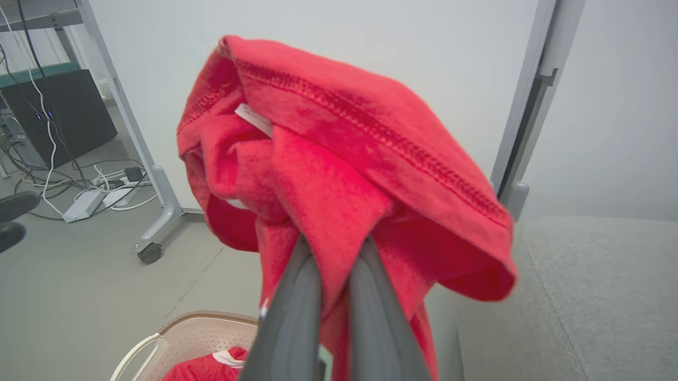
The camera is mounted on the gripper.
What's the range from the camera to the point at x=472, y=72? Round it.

20 inches.

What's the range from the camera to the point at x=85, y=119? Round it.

62 inches.

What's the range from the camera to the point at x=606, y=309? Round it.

9 inches.

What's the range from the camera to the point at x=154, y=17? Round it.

22 inches.

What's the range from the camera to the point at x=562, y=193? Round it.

24 inches.

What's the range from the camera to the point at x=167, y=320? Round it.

25 inches.

